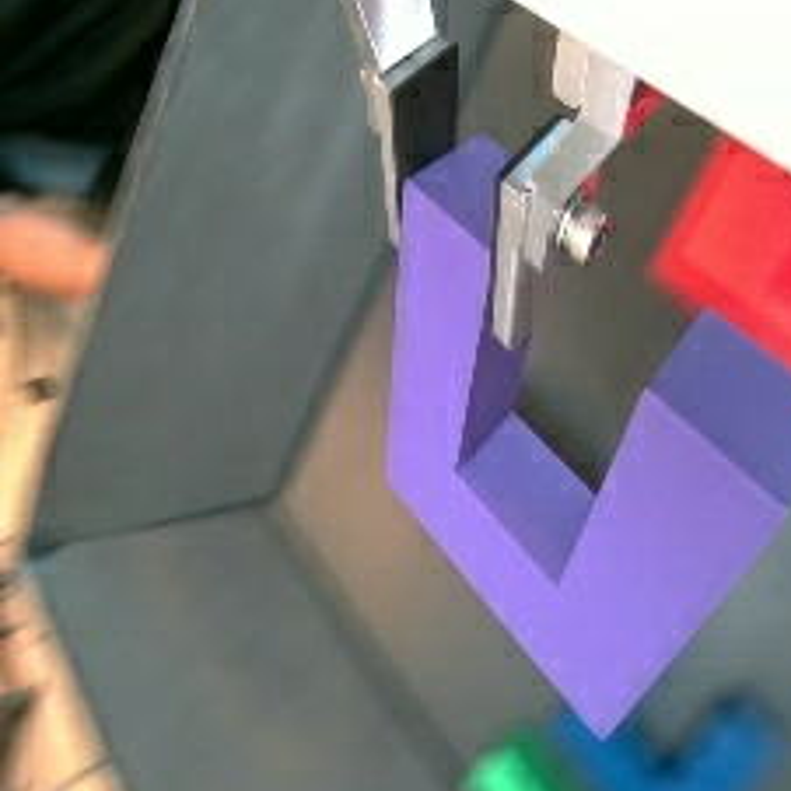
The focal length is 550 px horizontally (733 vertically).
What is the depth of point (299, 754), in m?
0.456
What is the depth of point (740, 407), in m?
0.110
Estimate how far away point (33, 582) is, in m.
0.501
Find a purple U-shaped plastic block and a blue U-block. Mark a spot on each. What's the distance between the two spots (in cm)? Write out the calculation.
Purple U-shaped plastic block: at (603, 589), depth ≈ 13.9 cm
Blue U-block: at (705, 785), depth ≈ 34.6 cm
Gap in the image plane ≈ 20.2 cm
Depth gap = 34.6 - 13.9 = 20.7 cm
Distance = √(gap in the image plane² + depth gap²) = √(20.2² + 20.7²) = 28.9 cm
